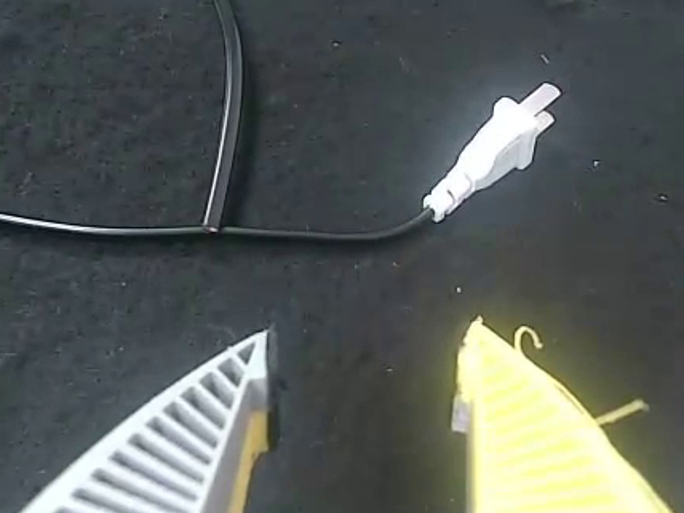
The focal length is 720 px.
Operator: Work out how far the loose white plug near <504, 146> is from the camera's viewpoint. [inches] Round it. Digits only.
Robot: 8
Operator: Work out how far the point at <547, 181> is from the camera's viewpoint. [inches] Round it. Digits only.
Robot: 9
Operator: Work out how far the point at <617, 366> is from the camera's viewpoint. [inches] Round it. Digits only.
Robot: 8
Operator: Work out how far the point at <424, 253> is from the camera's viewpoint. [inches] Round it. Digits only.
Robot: 8
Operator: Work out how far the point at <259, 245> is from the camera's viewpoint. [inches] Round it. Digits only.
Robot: 8
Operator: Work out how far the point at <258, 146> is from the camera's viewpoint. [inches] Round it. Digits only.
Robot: 9
